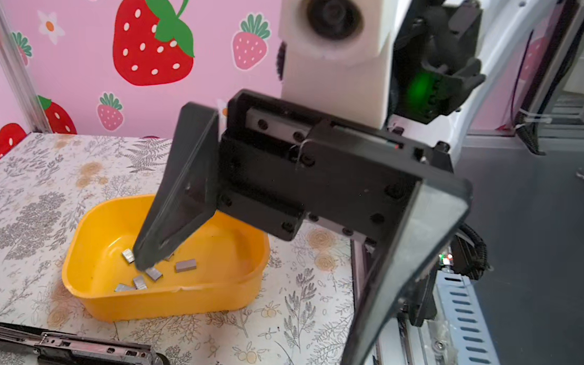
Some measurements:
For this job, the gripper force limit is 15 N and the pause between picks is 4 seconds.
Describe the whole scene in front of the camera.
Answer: A black and grey robotic gripper hangs over a table covered with a floral-patterned cloth, where a plastic container holds several small grey pieces. Behind it is a pink wall decorated with strawberries. More mechanical parts and a dark grey surface are visible on the right.
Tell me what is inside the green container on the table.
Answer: The container is yellow-orange, not green, and it holds a few small grey pieces.
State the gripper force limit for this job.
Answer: 15 N
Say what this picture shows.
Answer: The picture shows a robotic gripper above a floral-patterned surface with a plastic container of small grey pieces, in front of a pink strawberry-patterned wall.
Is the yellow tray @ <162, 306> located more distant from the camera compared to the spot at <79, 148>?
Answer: nope
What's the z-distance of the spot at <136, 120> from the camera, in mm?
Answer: 773
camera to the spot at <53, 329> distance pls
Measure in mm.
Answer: 373
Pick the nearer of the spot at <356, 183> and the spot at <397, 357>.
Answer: spot at <356, 183>
